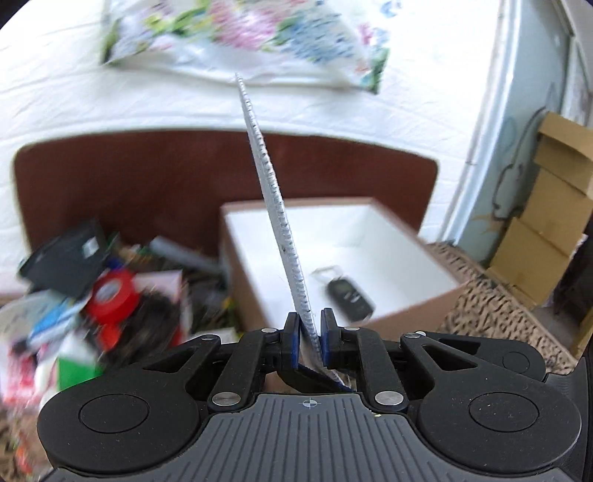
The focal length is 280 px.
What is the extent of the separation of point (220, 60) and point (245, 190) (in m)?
0.21

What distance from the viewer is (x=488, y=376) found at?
59 mm

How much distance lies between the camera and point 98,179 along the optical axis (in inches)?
12.10

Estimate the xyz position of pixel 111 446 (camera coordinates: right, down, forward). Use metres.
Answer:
(-0.042, 0.041, 0.036)

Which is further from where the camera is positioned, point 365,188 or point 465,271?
point 465,271

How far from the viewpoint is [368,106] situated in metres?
0.48

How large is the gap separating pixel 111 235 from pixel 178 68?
0.26 metres

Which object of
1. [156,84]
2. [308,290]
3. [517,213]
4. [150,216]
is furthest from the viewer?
[517,213]

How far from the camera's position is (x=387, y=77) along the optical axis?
45.5cm

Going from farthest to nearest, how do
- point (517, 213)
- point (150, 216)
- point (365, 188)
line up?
point (517, 213)
point (365, 188)
point (150, 216)

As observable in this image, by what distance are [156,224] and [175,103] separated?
0.19 metres

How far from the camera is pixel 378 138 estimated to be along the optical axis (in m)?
0.53

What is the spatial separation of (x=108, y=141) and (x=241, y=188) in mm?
226

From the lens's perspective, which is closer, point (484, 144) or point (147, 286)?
point (147, 286)

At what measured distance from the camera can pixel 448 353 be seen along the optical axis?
7.9cm

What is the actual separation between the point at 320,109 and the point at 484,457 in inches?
19.60

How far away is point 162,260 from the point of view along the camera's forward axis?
0.38 m

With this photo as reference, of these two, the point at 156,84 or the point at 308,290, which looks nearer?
the point at 156,84

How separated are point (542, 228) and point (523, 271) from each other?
0.748 feet

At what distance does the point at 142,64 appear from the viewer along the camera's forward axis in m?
0.26

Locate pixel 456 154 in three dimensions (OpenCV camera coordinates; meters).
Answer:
(0.429, -0.283, 0.676)

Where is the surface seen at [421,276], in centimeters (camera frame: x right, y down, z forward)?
(19.5, 4.0, 44.4)

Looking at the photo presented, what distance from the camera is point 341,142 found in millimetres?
456
